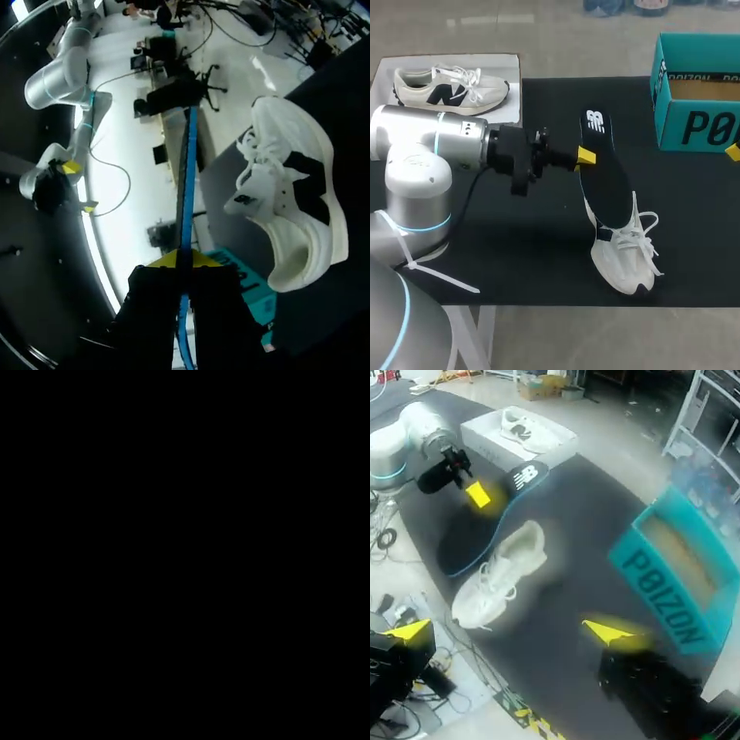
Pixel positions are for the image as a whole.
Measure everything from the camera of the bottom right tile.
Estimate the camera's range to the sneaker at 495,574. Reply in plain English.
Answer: 392 mm.
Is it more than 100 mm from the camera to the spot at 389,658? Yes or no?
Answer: no
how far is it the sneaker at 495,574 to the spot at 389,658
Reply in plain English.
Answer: About 345 mm apart.
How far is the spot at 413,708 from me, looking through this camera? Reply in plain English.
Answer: Approximately 583 mm.
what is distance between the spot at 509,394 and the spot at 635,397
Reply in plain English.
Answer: Roughly 2978 mm in a straight line.
